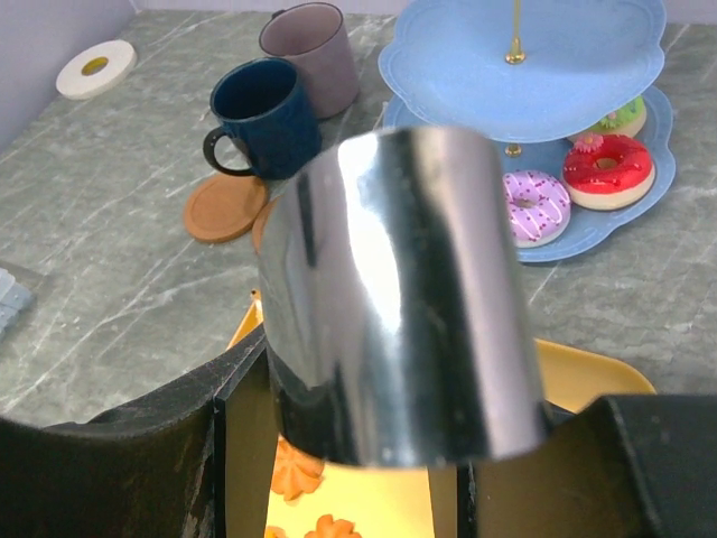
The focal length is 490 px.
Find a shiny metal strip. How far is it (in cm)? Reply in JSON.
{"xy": [396, 291], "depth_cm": 7.5}
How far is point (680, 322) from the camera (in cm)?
33.8
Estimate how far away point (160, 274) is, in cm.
46.7
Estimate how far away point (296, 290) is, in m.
0.086
